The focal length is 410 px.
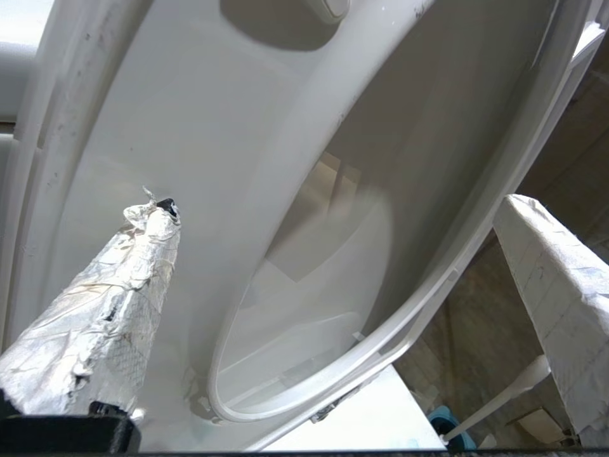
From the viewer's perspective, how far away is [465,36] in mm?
224

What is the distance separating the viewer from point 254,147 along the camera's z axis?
139 millimetres

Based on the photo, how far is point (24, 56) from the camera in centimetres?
12.9

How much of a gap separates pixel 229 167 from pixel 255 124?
0.02 m

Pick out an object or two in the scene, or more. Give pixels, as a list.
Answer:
- seat (199, 127)

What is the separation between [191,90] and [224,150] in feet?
0.07

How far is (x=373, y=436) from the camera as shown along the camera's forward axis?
0.45 meters

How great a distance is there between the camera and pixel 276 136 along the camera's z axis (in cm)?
13.7

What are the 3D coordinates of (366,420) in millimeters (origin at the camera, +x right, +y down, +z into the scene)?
(69, 215, 460)

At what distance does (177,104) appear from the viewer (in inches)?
4.71

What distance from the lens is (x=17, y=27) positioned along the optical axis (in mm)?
134

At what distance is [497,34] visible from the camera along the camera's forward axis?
227 mm

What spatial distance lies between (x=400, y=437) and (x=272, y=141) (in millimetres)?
436

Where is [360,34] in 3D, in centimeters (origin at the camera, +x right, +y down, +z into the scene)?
(1.7, -5.9, 12.6)
